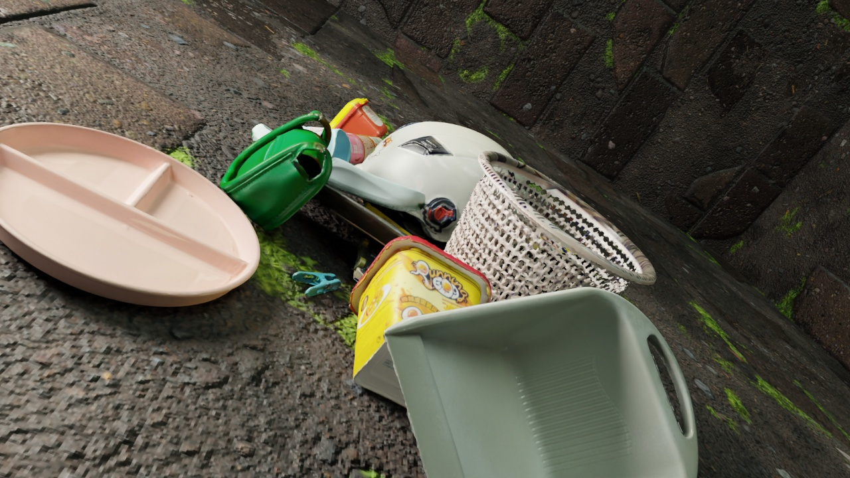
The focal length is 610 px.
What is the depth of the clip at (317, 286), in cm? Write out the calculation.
Opposite edges: (292, 279), (341, 282)
Physical size across the line of sight ~ 5.0 cm
Size in the image = sqrt((341 - 292)**2 + (282 - 279)**2) = 49 px
Distance = focal length * physical size / size in the image = 610 * 5.0 / 49 = 62.2 cm
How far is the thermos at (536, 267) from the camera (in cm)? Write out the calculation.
Opposite edges: (451, 237), (604, 273)
Physical size across the line of sight ~ 22.7 cm
Size in the image = sqrt((604 - 451)**2 + (273 - 237)**2) = 157 px
Distance = focal length * physical size / size in the image = 610 * 22.7 / 157 = 88.2 cm
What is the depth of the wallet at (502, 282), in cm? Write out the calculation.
Opposite edges: (467, 263), (527, 295)
Physical size across the line of sight ~ 10.0 cm
Size in the image = sqrt((527 - 467)**2 + (295 - 263)**2) = 68 px
Distance = focal length * physical size / size in the image = 610 * 10.0 / 68 = 89.7 cm
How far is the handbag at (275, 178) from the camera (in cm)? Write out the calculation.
Opposite edges: (237, 205), (329, 122)
Physical size across the line of sight ~ 13.3 cm
Size in the image = sqrt((329 - 237)**2 + (205 - 122)**2) = 124 px
Distance = focal length * physical size / size in the image = 610 * 13.3 / 124 = 65.4 cm
